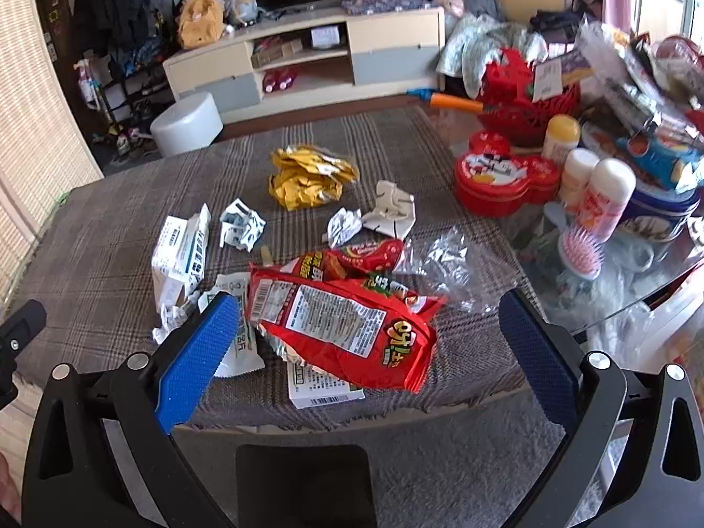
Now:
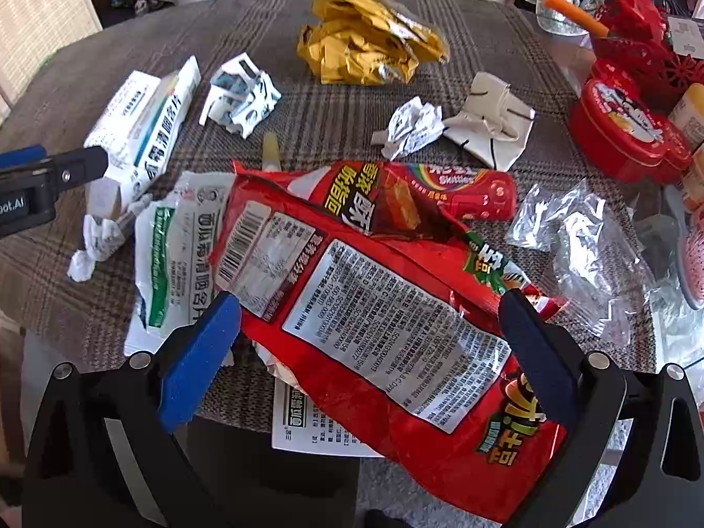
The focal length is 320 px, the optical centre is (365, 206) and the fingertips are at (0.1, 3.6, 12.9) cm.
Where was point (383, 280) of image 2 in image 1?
[324, 296]
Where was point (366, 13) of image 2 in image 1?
[303, 164]
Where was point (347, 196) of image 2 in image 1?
[309, 270]
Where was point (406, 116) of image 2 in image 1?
[337, 221]
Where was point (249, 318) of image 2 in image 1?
[268, 324]
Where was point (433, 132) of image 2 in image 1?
[355, 226]
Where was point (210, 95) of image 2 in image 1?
[223, 228]
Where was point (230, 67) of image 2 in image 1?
[230, 209]
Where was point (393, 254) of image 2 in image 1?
[327, 285]
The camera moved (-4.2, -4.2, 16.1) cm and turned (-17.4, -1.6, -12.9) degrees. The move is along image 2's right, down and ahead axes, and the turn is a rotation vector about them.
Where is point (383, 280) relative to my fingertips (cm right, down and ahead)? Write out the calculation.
Same point in image 1: (324, 296)
Lens distortion: small
Without the rotation = (324, 296) rotated by (17.4, 1.6, 12.9) degrees = (327, 187)
Disparity in y = 187 - 280 = -93 px
Pixels from centre = 187 - 206 = -19 px
Depth = (focal length * move down - pixels from centre * move ahead) / disparity = (320 * (-4.2) - (-19) * 16.1) / (-93) = (-1344 - (-305.9)) / (-93) = -1038.1 / (-93) = 11.2 cm
Right of the camera = (x - centre x) * depth / focal length = (383 - 365) * 11.2 / 320 = 0.6 cm
Down from the camera = (y - centre y) * depth / focal length = (280 - 206) * 11.2 / 320 = 2.6 cm
From the fingertips = (right, down, depth) - fingertips = (0.6, 2.6, 11.2) - (0.1, 3.6, 12.9) = (0.5, -1.0, -1.7) cm
If I closed now, would that point be between the fingertips? maybe
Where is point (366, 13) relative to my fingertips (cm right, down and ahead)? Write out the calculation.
Same point in image 1: (303, 164)
Lens distortion: noticeable, but triangulation still works here
Without the rotation = (303, 164) rotated by (17.4, 1.6, 12.9) degrees = (330, 45)
Disparity in x = 330 - 366 = -36 px
Pixels from centre = 330 - 365 = -35 px
Depth = (focal length * move right - pixels from centre * move ahead) / disparity = (320 * (-4.2) - (-35) * 16.1) / (-36) = (-1344 - (-563.5)) / (-36) = -780.5 / (-36) = 21.7 cm
Right of the camera: about 0.0 cm
Down from the camera: about -15.1 cm
From the fingertips = (right, down, depth) - fingertips = (0.0, -15.1, 21.7) - (0.1, 3.6, 12.9) = (-0.1, -18.7, 8.8) cm
If I closed now, would that point be between the fingertips? no
